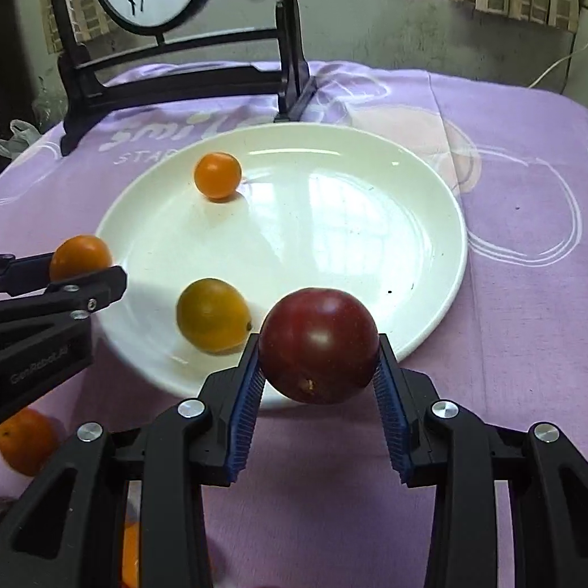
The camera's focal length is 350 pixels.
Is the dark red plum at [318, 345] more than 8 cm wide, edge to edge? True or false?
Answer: False.
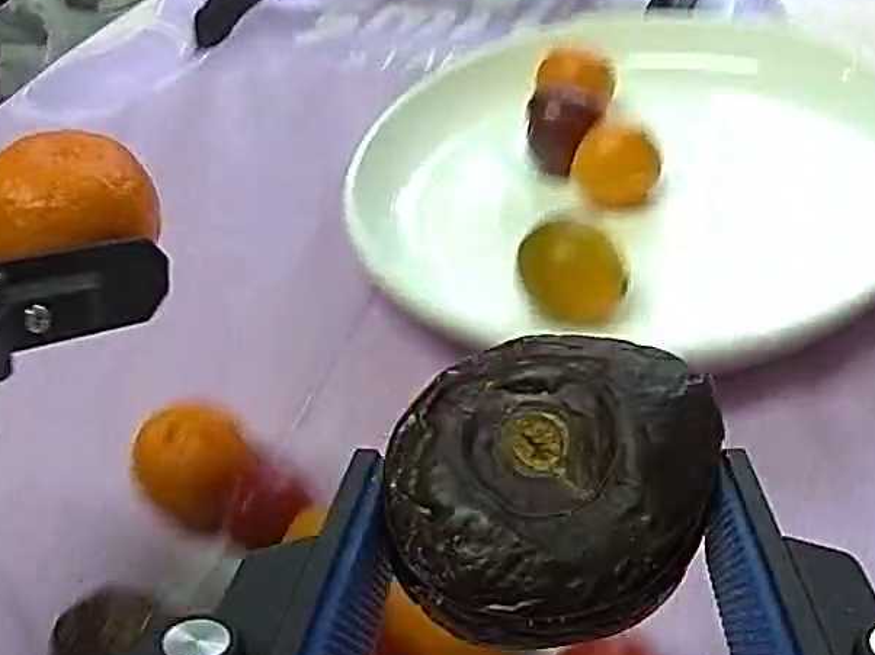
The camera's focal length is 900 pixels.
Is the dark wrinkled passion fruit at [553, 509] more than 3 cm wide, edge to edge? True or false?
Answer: True.
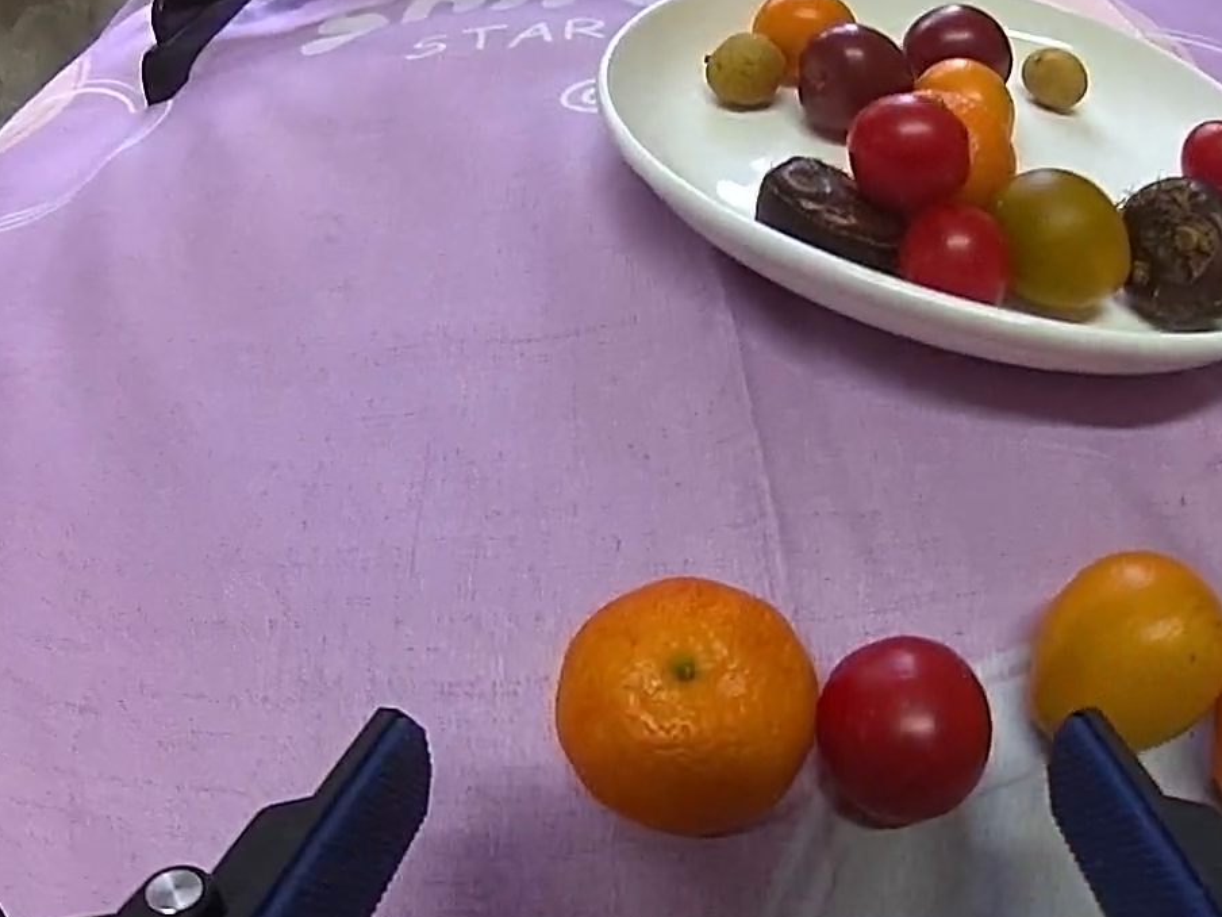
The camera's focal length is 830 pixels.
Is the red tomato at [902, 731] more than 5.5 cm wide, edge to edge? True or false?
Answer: False.
